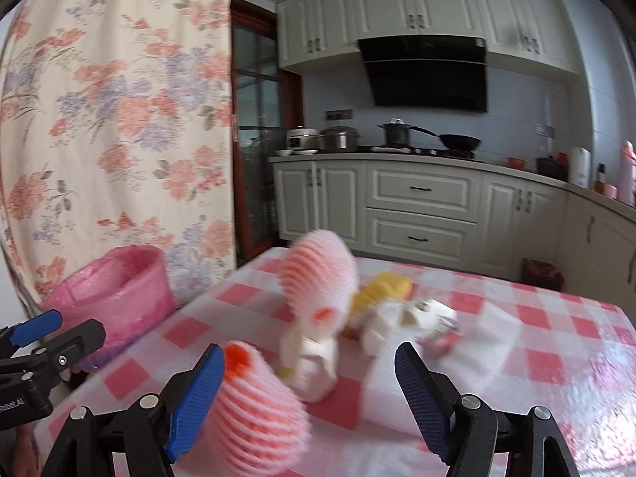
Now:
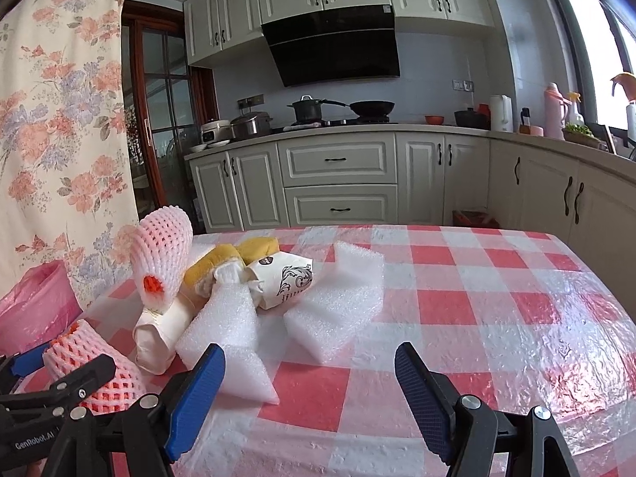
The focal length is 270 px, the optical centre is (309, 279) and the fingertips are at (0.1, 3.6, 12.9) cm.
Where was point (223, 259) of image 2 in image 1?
[383, 298]
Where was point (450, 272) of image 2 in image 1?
[547, 335]
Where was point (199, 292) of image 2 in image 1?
[352, 325]
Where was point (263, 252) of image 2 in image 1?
[403, 291]
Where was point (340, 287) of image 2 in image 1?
[486, 343]
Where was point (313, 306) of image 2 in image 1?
[466, 357]
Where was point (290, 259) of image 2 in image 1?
[443, 310]
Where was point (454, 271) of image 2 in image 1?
[550, 334]
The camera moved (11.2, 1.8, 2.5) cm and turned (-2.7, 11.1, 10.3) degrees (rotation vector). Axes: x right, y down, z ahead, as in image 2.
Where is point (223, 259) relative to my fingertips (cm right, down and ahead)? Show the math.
Same point in image 1: (383, 298)
Lens distortion: small
Corrected for the turn = (383, 298) rotated by (2.7, -11.1, -10.3) degrees = (330, 276)
Shift in x = 330 - 223 = 107 px
Pixels from centre = 330 - 309 = 21 px
Depth = (focal length * move right - pixels from centre * move ahead) / shift = (270 * 11.2 - 21 * 2.5) / 107 = (3024 - 52.5) / 107 = 2971.5 / 107 = 27.8 cm
Right of the camera ≈ -9.2 cm
Down from the camera ≈ -2.1 cm
From the fingertips = (right, down, depth) - fingertips = (-9.2, -2.1, 27.8) - (0.1, 3.6, 12.9) = (-9.3, -5.7, 14.9) cm
If I closed now, would that point be between the fingertips? no
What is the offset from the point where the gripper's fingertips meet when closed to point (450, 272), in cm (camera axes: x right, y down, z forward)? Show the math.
Same point in image 1: (547, 335)
Lens distortion: too large to triangulate
Estimated depth ≈ 29.3 cm
Right of the camera ≈ 16.9 cm
Down from the camera ≈ -0.8 cm
From the fingertips = (right, down, depth) - fingertips = (16.9, -0.8, 29.3) - (0.1, 3.6, 12.9) = (16.8, -4.4, 16.4) cm
If I closed now, would that point be between the fingertips? no
